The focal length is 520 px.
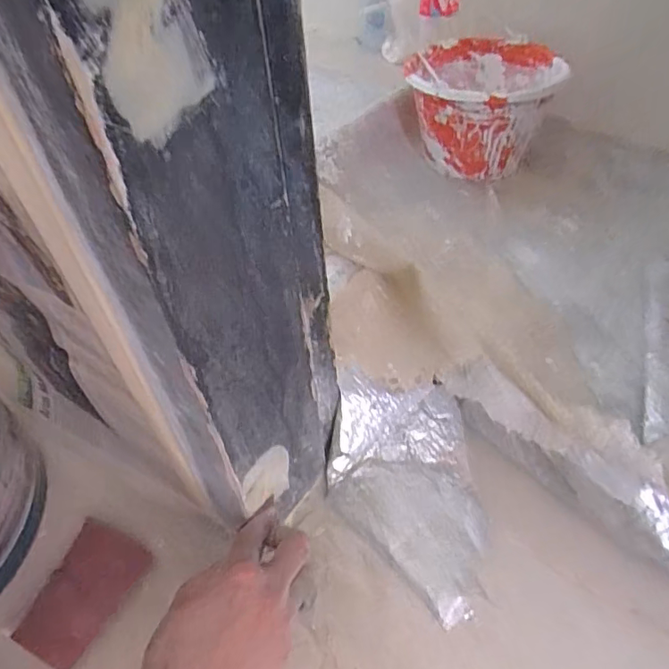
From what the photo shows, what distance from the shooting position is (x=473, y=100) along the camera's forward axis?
730 mm

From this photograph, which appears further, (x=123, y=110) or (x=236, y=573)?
(x=236, y=573)

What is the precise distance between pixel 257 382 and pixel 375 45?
1.246 meters

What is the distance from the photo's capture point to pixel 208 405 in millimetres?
300

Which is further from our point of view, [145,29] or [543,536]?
[543,536]

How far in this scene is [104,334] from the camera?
31.7 centimetres

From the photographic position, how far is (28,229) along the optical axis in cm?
27.1

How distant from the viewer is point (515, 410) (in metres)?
0.400

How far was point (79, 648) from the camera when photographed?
1.282 ft

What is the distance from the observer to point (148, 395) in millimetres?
341

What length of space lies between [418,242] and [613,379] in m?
0.312

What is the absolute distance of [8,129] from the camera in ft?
0.698

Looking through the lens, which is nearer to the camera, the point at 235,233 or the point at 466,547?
the point at 235,233

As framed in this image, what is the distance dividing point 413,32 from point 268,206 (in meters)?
1.180

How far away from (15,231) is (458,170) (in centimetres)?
70.7

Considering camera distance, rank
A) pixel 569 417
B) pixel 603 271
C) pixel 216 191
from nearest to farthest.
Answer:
pixel 216 191 → pixel 569 417 → pixel 603 271

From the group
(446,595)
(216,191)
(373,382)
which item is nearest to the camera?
(216,191)

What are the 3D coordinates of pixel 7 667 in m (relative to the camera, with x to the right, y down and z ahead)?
(-0.529, 0.539, 0.840)

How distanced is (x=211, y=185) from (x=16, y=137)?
80mm

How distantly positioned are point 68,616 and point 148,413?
0.181m

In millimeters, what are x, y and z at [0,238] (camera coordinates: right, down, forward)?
(-198, -56, 307)

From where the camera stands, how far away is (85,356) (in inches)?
14.76

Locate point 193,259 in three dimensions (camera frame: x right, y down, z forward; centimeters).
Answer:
(-6.6, -3.5, 24.3)
